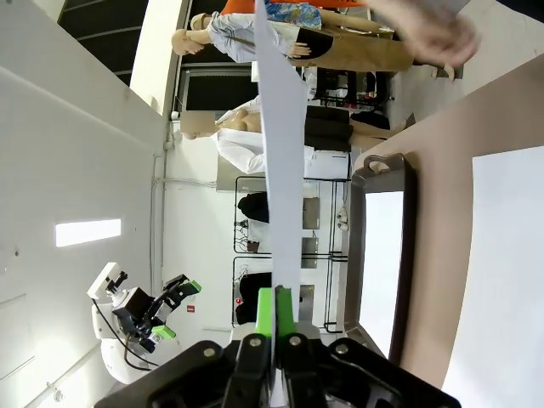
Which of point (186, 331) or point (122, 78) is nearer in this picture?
point (122, 78)

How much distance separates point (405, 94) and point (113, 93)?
9.307 ft

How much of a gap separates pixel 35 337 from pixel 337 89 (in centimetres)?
342.3

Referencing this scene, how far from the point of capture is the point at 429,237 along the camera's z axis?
393 mm

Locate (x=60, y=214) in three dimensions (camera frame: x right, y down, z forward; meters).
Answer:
(-1.784, -0.002, 2.151)

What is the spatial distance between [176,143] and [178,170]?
0.428 m

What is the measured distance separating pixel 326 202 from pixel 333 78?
2098 millimetres

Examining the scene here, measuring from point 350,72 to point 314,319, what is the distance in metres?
3.706

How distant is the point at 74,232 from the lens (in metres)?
2.357

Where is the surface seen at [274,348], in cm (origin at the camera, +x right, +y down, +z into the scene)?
(0.1, 5.7, 12.2)

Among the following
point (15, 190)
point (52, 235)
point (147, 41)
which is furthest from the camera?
point (147, 41)

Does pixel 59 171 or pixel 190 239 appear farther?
pixel 190 239

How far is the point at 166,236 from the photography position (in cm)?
458.8

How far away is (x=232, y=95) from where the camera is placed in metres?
4.573

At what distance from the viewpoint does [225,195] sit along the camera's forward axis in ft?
14.805

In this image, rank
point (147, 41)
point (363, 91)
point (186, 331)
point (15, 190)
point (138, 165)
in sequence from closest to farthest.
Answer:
point (15, 190)
point (363, 91)
point (138, 165)
point (147, 41)
point (186, 331)

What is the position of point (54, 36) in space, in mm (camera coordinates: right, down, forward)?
(-1690, -1383, 1636)

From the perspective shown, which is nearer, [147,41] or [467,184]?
[467,184]

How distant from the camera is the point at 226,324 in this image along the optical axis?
466.2 centimetres

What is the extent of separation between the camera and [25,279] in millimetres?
1672

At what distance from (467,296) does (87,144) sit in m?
3.015

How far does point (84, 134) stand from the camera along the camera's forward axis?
7.829 ft

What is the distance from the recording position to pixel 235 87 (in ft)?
14.955
